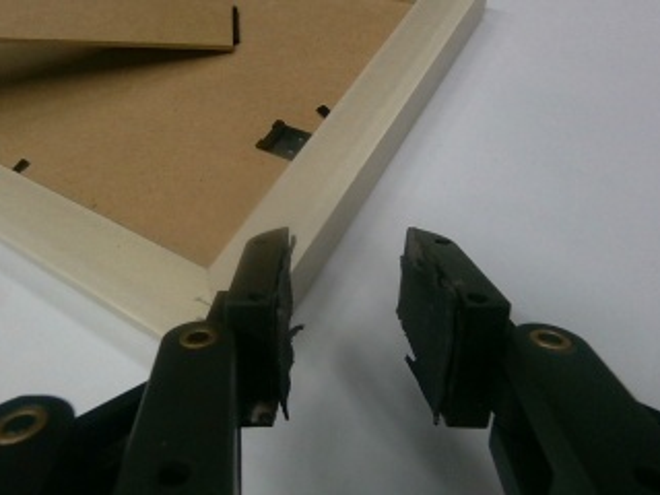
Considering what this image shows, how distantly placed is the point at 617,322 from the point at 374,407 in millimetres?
74

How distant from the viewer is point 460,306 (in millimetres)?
73

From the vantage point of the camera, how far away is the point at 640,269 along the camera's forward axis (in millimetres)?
141

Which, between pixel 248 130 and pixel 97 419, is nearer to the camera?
pixel 97 419

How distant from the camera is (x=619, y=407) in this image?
0.06 m

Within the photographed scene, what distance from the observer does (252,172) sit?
0.15m

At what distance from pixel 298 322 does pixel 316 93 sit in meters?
0.09

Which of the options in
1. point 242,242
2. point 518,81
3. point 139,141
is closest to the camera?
point 242,242

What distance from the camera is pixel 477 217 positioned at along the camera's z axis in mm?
156

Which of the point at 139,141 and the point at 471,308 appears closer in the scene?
the point at 471,308

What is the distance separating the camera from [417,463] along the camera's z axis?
0.380 feet

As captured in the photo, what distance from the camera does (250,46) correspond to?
0.20 meters

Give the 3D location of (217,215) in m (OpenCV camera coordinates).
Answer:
(-0.036, -0.010, 0.141)

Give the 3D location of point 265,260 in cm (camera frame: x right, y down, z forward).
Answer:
(-1.3, 0.3, 8.6)

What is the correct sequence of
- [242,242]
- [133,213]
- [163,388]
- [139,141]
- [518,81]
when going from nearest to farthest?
[163,388]
[242,242]
[133,213]
[139,141]
[518,81]

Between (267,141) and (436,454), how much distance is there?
11.5cm

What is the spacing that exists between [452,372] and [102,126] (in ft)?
0.55

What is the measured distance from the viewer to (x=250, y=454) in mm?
119

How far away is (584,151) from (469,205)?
4.9cm

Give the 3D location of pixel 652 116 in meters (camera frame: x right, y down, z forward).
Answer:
(0.120, -0.049, 0.174)

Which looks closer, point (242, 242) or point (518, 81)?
point (242, 242)

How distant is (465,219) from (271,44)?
116mm

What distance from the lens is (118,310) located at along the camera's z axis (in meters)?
0.11
